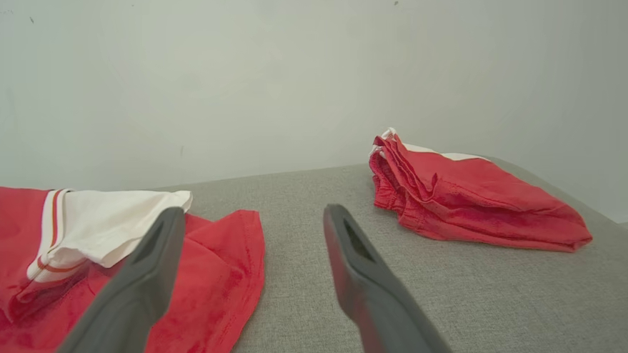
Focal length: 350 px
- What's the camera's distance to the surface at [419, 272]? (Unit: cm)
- That's 29.5 cm.
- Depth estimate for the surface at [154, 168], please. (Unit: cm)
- I'd estimate 61.2 cm.
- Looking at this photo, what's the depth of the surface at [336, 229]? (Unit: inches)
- Depth: 3.9 in.
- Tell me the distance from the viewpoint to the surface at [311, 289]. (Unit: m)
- The depth is 0.276 m.
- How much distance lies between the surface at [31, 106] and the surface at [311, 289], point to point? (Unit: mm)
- Somewhere around 574 mm.
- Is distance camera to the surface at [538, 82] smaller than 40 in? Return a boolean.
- true
